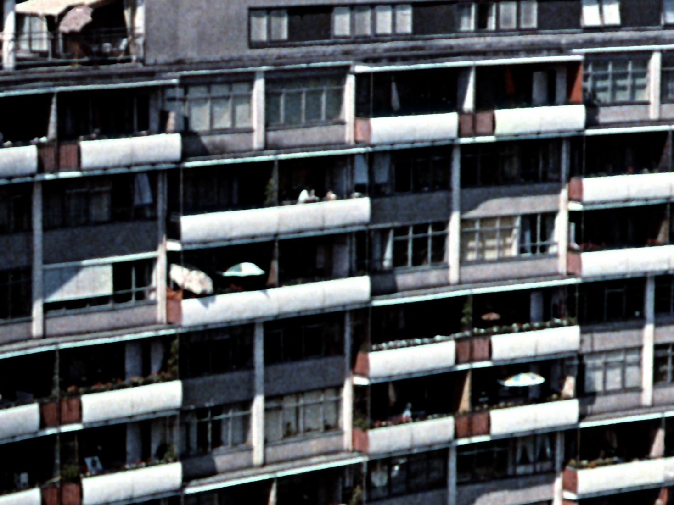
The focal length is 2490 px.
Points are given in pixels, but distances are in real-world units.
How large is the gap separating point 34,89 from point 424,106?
50.4 feet

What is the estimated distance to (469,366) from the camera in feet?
262

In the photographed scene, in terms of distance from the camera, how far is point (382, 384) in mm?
78598

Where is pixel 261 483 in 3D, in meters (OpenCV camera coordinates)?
(-2.29, 7.07, 75.88)

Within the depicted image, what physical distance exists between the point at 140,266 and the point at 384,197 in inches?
383

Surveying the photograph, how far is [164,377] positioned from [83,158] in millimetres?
7132

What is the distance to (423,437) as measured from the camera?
79026mm

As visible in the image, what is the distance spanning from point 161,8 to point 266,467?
1430 centimetres

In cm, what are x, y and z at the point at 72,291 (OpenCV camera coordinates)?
(-752, 111, 7058)

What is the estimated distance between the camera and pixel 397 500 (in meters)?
79.4

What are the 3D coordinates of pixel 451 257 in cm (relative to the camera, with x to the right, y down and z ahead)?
(365, 15, 7998)

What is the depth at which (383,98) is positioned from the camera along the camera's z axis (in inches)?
3078

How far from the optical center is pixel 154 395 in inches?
2822

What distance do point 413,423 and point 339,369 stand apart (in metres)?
3.18

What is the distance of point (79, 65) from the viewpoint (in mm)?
73109

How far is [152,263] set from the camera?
2862 inches

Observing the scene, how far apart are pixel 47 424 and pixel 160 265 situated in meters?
6.31

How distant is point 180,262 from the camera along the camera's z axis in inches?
2876
